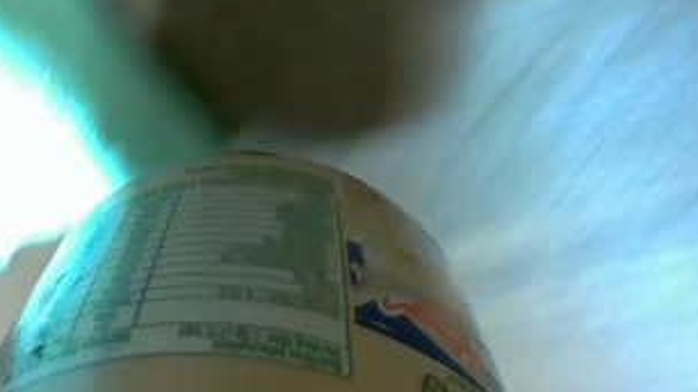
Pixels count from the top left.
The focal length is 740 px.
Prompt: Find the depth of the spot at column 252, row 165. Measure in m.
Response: 0.103m.

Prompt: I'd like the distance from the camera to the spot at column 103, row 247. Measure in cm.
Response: 8.6cm.

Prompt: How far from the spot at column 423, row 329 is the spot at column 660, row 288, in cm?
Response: 9.5cm.

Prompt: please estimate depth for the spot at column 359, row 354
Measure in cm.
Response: 7.2cm.

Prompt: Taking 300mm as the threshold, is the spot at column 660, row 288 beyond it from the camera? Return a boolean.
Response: False

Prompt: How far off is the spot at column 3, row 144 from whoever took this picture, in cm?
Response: 12.6cm.

